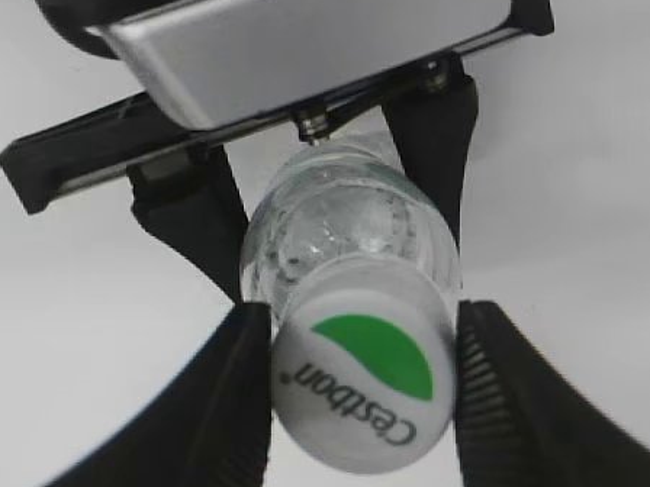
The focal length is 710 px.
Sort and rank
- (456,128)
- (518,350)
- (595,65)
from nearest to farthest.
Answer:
(518,350)
(456,128)
(595,65)

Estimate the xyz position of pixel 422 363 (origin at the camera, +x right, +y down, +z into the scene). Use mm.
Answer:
(15, 18, 107)

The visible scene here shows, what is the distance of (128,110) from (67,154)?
0.020 meters

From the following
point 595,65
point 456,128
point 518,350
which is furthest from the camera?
point 595,65

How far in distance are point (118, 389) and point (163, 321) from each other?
3.5 centimetres

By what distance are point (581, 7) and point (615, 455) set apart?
0.243 m

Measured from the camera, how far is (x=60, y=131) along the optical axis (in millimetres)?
201

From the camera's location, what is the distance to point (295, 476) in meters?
0.314

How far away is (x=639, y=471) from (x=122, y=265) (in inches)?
10.00

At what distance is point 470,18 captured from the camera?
4.67 inches

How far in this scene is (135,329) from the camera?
30.3cm

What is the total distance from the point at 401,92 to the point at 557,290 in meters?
0.144

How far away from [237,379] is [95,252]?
0.718ft

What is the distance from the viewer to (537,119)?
0.932 ft

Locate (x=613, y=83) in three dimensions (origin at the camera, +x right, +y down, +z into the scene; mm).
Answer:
(117, -65, 281)

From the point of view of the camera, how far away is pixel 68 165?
200 mm

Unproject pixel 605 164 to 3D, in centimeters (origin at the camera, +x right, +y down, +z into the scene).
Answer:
(11.6, -3.3, 28.7)

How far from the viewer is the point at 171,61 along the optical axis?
0.113 metres

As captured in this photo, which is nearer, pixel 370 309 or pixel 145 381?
pixel 370 309

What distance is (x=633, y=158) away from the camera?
0.941ft

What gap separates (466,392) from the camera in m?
0.110

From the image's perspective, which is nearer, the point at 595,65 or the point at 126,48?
the point at 126,48

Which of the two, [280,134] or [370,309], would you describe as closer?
[370,309]
